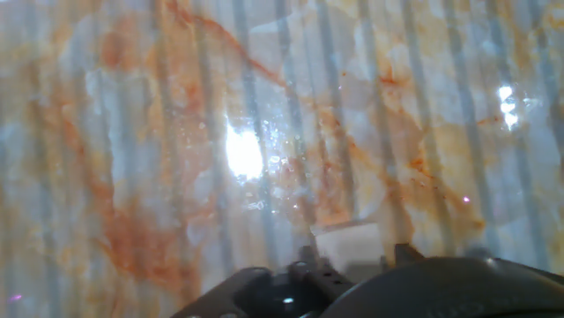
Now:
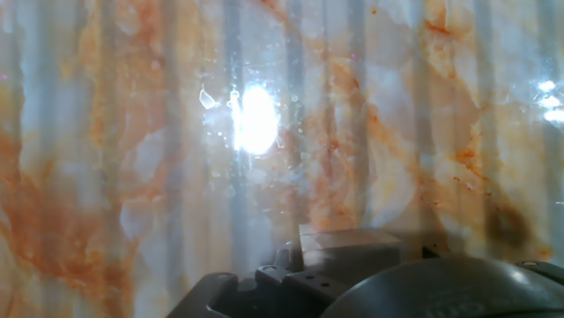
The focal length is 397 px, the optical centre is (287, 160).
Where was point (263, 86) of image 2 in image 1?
[275, 131]
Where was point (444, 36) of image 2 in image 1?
[393, 85]
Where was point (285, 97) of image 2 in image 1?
[290, 137]
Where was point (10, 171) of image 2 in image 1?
[107, 208]
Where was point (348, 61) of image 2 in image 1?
[330, 108]
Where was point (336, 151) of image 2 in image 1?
[329, 170]
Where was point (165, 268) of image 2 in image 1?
[221, 264]
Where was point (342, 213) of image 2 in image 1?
[338, 211]
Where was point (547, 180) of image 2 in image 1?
[475, 174]
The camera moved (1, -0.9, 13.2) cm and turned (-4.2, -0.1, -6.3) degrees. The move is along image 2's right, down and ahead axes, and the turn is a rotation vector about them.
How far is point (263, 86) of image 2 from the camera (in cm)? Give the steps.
Same point in image 1: (275, 131)
Lens distortion: small
Corrected for the turn = (275, 131) rotated by (4.2, 0.1, 6.3) degrees = (280, 100)
Disparity in x = 280 - 263 = 17 px
Pixels from centre = 280 - 287 = -7 px
Depth = (focal length * move right - pixels from centre * move ahead) / disparity = (397 * 1 - (-7) * 13.2) / 17 = (397 - (-92.4)) / 17 = 489.4 / 17 = 28.8 cm
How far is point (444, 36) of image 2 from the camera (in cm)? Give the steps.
Same point in image 1: (393, 85)
Lens distortion: small
Corrected for the turn = (393, 85) rotated by (4.2, 0.1, 6.3) degrees = (405, 67)
Disparity in x = 405 - 444 = -39 px
Pixels from centre = 405 - 287 = 118 px
Depth = (focal length * move right - pixels from centre * move ahead) / disparity = (397 * 1 - 118 * 13.2) / (-39) = (397 - 1557.6) / (-39) = -1160.6 / (-39) = 29.8 cm
